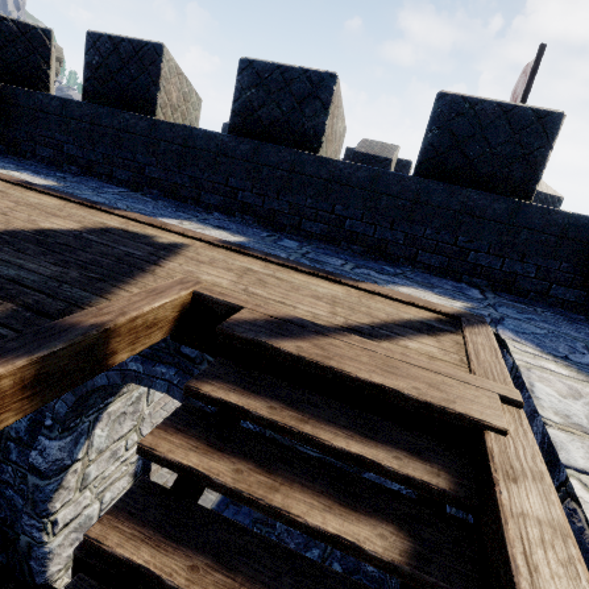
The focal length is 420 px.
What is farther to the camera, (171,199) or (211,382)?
(171,199)

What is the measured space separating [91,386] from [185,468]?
4012mm

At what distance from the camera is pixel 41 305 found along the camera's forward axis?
6.84ft

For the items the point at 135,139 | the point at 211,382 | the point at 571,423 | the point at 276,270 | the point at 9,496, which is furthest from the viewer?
the point at 9,496

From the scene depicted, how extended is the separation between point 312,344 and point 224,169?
4.02 m

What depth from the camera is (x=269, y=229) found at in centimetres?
537

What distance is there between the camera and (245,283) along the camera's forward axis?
3147 millimetres

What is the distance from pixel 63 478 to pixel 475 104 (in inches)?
281

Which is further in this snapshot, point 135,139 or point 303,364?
point 135,139

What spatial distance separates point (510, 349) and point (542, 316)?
1.47 metres

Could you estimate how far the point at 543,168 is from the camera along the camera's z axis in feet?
15.6

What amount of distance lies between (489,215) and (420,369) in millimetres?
3225

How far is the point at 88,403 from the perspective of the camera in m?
5.79

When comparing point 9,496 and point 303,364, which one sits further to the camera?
point 9,496

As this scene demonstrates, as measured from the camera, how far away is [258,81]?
17.8 ft

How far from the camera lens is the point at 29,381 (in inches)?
60.3

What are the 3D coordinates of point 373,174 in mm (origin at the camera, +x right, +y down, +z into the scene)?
(939, -1432, 5021)

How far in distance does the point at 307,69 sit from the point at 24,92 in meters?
4.39

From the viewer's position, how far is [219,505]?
26.4 ft

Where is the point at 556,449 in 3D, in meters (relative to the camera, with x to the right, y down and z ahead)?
(1.16, 0.69, 1.91)

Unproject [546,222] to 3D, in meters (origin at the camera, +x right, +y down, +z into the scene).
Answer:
(2.71, -0.79, 4.61)

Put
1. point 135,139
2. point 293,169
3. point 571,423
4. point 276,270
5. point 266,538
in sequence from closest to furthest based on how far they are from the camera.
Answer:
point 266,538, point 571,423, point 276,270, point 293,169, point 135,139

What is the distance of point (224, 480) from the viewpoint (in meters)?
1.64
